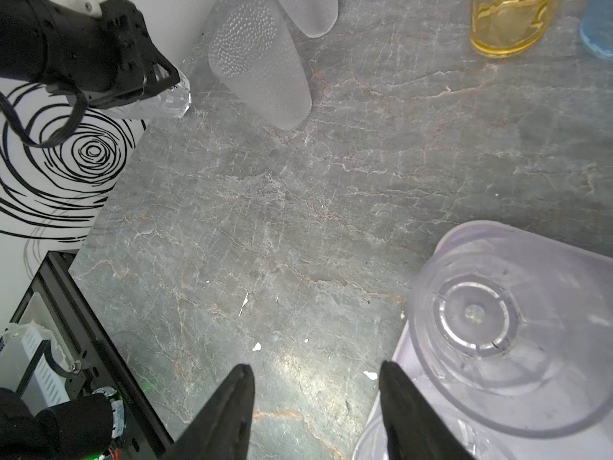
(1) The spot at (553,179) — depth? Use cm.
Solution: 19.3
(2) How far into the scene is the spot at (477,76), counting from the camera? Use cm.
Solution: 23.2
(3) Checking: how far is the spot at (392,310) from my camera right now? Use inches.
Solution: 8.8
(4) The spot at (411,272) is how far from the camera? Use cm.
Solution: 22.2
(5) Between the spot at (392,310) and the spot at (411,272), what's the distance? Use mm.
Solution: 35
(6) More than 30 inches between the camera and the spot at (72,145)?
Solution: no
